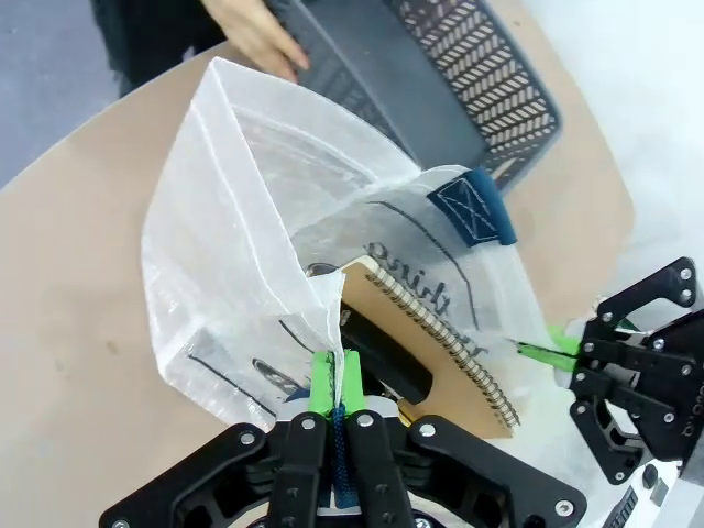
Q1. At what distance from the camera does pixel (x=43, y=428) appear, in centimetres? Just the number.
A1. 27.5

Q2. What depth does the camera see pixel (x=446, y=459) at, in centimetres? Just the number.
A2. 9.0

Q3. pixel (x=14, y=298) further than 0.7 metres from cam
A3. no

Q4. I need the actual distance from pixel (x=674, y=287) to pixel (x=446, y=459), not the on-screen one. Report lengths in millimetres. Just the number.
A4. 156

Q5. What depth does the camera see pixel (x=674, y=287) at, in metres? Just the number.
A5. 0.153

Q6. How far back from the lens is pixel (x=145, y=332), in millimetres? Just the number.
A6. 328

